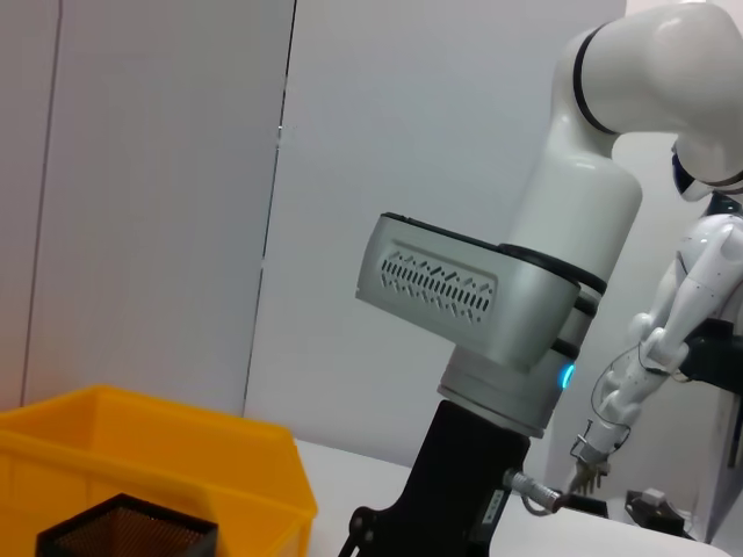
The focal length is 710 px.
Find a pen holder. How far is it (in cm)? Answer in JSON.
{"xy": [128, 528], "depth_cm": 44.2}
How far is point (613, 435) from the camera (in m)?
1.957
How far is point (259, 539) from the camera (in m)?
0.578
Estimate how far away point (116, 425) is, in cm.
61.8
